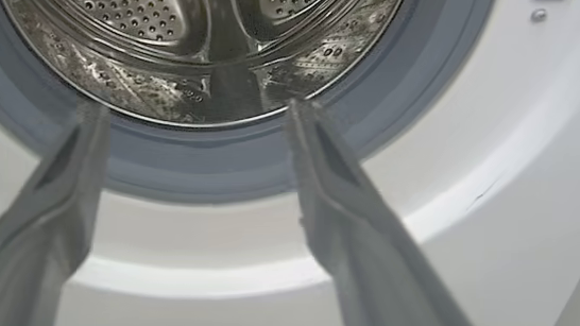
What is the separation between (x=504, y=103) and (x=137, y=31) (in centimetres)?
49.5

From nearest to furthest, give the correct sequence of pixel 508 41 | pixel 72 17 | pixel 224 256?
pixel 508 41 → pixel 224 256 → pixel 72 17

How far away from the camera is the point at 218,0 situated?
674 millimetres

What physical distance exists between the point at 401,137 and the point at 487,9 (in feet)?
0.334

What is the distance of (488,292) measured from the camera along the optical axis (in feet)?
1.545

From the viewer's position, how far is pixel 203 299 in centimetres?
43.0

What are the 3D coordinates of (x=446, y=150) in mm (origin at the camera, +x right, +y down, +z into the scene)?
(109, -10, 393)

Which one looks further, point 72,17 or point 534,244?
point 72,17

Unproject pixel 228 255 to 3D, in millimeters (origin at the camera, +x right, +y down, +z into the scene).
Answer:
(-50, 73, 429)

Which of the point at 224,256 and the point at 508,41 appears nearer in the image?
the point at 508,41

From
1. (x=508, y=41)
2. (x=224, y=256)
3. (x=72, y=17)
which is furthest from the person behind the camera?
(x=72, y=17)

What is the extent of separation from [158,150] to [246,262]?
0.380 feet

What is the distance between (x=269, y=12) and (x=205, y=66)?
0.117 m

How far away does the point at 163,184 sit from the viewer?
1.244 ft

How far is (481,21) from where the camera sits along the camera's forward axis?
333mm

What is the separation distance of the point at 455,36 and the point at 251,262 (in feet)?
0.754

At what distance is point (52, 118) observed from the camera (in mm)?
335

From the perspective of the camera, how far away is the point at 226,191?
15.36 inches

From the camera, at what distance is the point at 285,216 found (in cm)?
41.4

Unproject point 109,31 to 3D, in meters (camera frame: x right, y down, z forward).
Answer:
(-0.248, -0.179, 0.685)

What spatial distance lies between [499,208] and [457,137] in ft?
0.205

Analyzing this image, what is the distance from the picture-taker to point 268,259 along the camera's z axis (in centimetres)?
43.6

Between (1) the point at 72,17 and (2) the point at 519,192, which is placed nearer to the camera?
(2) the point at 519,192
